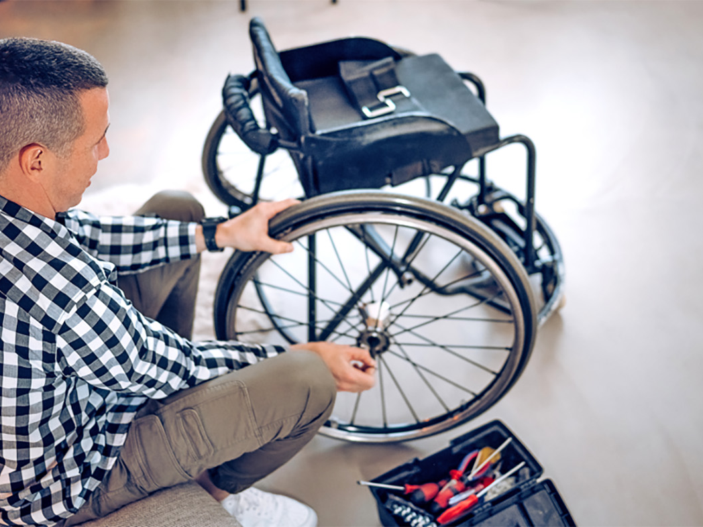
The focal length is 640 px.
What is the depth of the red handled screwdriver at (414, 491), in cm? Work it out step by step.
Edge pixels: (357, 482), (444, 482)
Physical size across the view ≈ 19.8 cm
Apparent size = 444 - 357 = 87 px
Depth = focal length * physical size / apparent size = 640 * 19.8 / 87 = 145.7 cm
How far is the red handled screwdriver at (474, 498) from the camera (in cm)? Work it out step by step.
Edge pixels: (437, 520), (524, 464)
Physical size across the view ≈ 22.8 cm
Apparent size = sqrt((524 - 437)^2 + (520 - 464)^2) = 103 px
Depth = focal length * physical size / apparent size = 640 * 22.8 / 103 = 141.7 cm
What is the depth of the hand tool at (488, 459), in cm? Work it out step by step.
Edge pixels: (467, 477), (512, 439)
Physical size across the view ≈ 13.7 cm
Apparent size = sqrt((512 - 467)^2 + (477 - 439)^2) = 59 px
Depth = focal length * physical size / apparent size = 640 * 13.7 / 59 = 148.6 cm
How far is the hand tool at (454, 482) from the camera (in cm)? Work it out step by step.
Edge pixels: (477, 449), (436, 513)
Physical size across the view ≈ 17.4 cm
Apparent size = sqrt((477 - 436)^2 + (513 - 449)^2) = 76 px
Depth = focal length * physical size / apparent size = 640 * 17.4 / 76 = 146.5 cm
